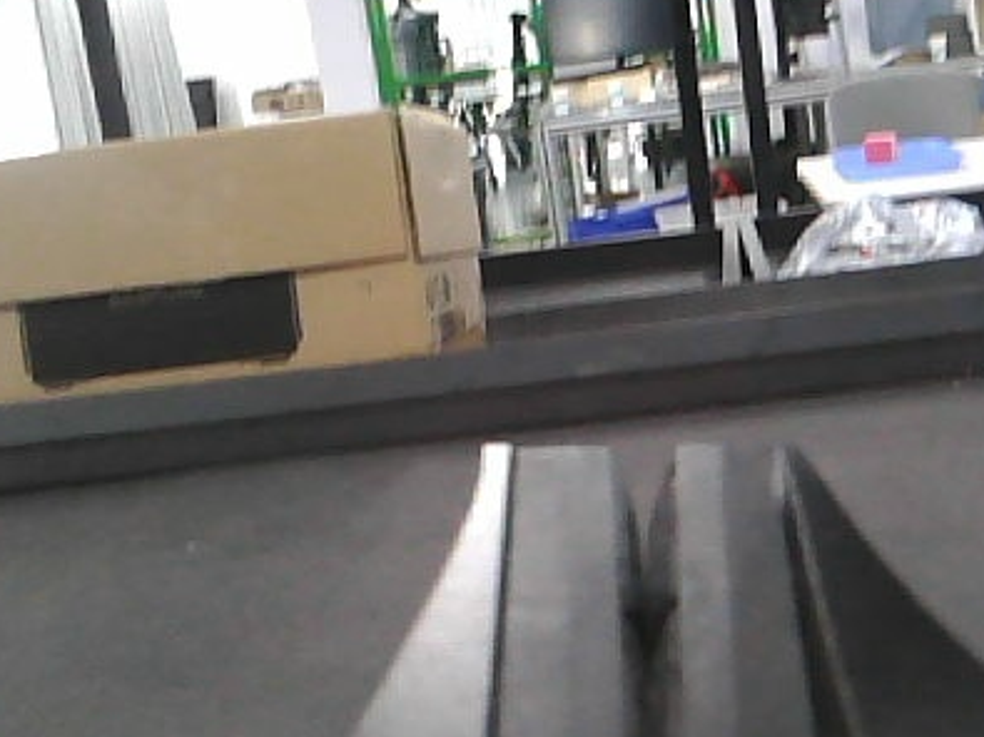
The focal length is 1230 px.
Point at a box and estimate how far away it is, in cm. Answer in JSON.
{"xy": [297, 242], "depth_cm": 110.2}
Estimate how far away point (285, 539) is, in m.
0.921
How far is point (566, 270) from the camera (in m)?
2.138
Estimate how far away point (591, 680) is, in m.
0.087
